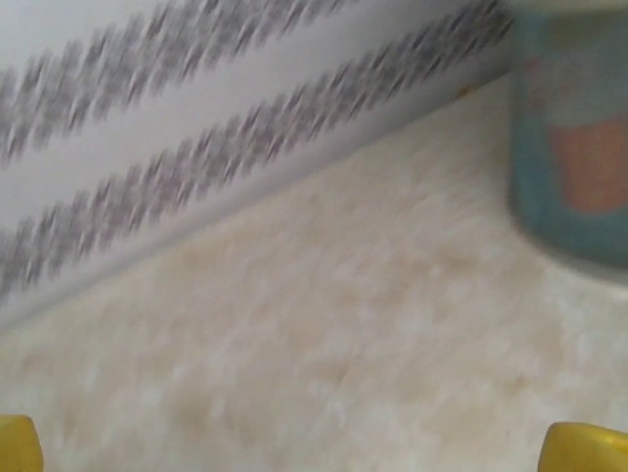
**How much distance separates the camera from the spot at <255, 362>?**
46.2 cm

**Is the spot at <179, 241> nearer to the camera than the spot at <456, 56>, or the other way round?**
the spot at <179, 241>

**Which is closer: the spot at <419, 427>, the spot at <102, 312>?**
the spot at <419, 427>

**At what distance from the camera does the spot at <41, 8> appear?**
41.9 cm

